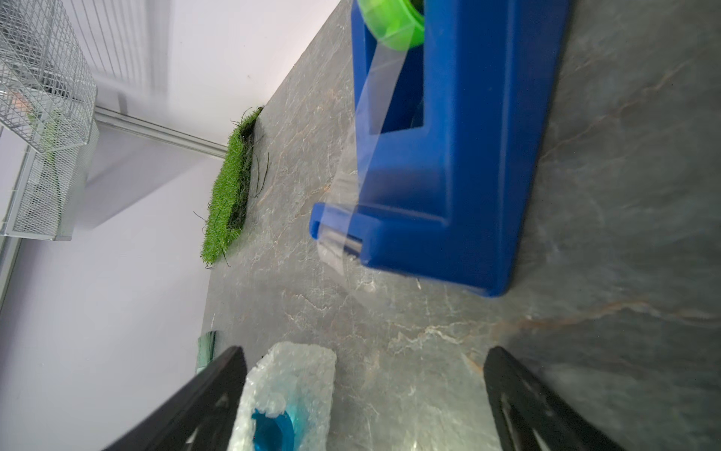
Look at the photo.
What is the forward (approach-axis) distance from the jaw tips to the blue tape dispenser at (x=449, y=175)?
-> 0.3 inches
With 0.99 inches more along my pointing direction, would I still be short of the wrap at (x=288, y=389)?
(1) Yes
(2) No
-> 1
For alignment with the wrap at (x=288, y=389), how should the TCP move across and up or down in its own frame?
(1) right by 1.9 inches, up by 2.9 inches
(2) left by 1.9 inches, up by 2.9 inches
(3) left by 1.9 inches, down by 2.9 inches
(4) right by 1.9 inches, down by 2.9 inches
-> 3
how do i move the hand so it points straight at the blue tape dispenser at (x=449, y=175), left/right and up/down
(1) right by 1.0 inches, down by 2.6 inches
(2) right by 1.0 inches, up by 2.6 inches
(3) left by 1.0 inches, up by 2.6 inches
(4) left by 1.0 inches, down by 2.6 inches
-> 2
